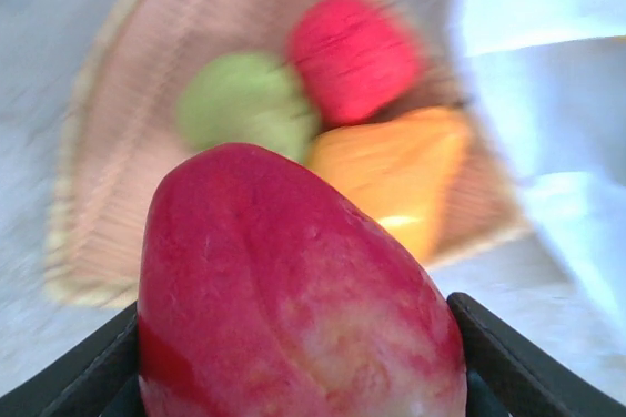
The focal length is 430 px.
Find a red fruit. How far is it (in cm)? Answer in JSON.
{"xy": [292, 303], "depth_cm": 7.2}
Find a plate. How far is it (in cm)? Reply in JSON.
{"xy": [125, 179], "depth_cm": 21.9}
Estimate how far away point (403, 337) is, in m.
0.071
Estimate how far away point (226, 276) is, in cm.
7.6
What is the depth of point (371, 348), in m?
0.069
